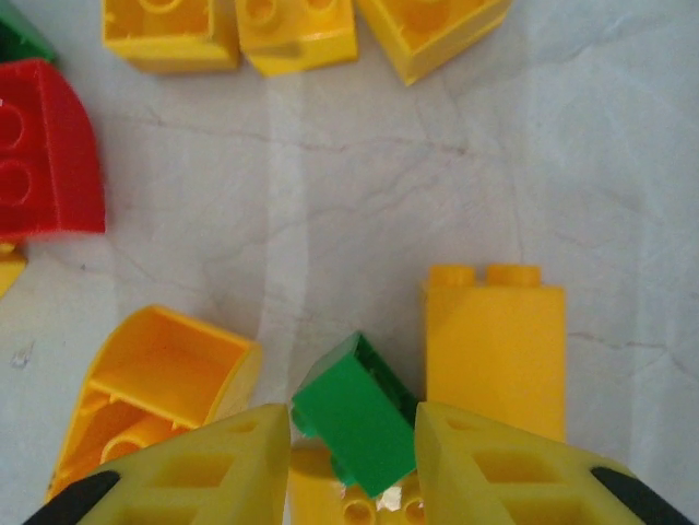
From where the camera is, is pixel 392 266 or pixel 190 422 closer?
pixel 190 422

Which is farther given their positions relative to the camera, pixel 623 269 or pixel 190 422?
pixel 623 269

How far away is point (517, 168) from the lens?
128 mm

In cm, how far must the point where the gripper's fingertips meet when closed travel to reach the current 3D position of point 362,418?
1.0

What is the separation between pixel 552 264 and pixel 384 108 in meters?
0.069

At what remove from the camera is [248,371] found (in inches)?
4.57

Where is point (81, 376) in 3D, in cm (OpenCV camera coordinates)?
(-8.9, 3.8, 14.3)

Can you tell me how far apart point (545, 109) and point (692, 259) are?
6.1 cm

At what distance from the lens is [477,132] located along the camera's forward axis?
12.9cm

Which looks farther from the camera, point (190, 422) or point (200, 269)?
point (200, 269)

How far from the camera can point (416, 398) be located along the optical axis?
0.430ft

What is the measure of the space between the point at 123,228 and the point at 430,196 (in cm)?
10.0

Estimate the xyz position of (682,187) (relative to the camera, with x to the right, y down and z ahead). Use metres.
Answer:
(0.099, -0.022, 0.124)

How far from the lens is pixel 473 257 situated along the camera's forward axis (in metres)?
0.130

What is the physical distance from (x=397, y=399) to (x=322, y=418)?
0.023 meters

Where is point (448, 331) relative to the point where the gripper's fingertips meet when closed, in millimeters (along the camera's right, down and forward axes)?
(23, -19, 7)

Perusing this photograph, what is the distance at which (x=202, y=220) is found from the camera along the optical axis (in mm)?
138

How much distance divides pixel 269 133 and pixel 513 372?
9.8cm

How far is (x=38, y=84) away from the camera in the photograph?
118mm

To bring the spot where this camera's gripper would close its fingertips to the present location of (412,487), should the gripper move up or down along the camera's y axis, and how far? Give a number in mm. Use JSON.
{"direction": "down", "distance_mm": 26}

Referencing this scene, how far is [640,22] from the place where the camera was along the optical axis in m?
0.124

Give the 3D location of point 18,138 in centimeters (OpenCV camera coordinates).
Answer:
(-9.2, -3.6, 12.0)

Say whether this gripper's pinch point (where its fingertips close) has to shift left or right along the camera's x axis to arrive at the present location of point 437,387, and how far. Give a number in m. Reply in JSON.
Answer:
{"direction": "right", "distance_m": 0.020}

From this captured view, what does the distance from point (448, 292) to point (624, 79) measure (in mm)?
88

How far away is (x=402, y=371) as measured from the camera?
13.3 centimetres
